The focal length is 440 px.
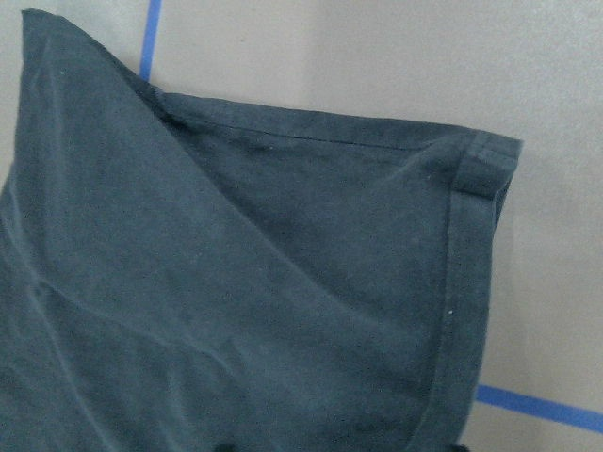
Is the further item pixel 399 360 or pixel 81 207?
pixel 81 207

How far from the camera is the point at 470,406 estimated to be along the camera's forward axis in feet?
0.746

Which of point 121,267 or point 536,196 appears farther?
point 121,267

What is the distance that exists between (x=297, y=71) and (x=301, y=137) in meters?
0.045

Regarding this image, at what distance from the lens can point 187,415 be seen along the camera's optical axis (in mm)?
277

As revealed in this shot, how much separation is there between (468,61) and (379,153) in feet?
0.227

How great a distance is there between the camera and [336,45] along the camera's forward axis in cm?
26.5

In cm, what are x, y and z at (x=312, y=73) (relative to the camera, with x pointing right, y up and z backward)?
(0.6, 9.3, -26.9)

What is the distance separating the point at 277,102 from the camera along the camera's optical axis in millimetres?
276

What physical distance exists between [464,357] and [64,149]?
296mm

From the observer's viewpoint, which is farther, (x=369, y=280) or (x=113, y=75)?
(x=113, y=75)

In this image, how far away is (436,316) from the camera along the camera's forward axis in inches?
9.19

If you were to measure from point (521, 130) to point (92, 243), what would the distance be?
27.6 centimetres

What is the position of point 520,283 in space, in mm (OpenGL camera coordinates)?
(113, -31, -226)

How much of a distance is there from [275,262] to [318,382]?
0.234 ft

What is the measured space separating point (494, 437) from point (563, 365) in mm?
51

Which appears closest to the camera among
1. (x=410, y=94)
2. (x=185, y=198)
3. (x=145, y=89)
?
(x=410, y=94)

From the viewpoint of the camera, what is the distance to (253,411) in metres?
0.262

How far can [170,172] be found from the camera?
285 mm

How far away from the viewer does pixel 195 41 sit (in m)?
0.298

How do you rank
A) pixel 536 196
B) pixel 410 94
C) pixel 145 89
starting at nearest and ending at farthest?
pixel 536 196 < pixel 410 94 < pixel 145 89

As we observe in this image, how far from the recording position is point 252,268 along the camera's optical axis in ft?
0.853

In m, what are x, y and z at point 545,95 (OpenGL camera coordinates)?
(0.127, 0.067, -0.227)
